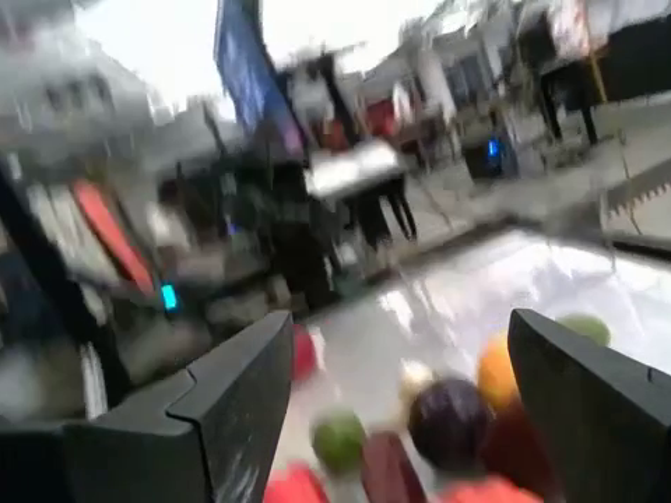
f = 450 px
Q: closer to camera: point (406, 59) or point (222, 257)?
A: point (222, 257)
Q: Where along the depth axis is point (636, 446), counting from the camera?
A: around 0.06m
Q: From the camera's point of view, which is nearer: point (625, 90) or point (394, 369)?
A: point (394, 369)
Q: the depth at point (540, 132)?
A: around 4.56m
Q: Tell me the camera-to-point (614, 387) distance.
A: around 0.07m
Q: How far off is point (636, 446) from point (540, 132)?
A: around 5.11m
